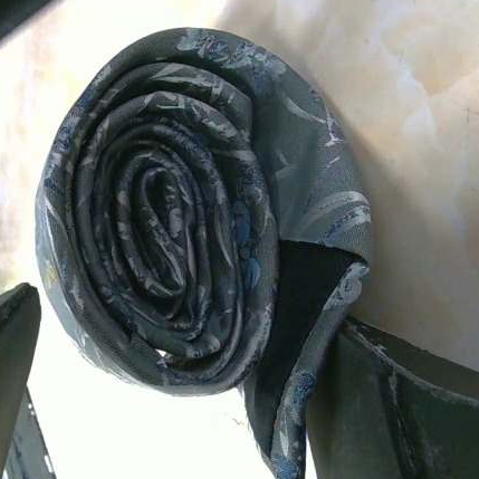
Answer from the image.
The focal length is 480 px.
gap fingertips the fabric located at <204, 217>: 3.1 cm.
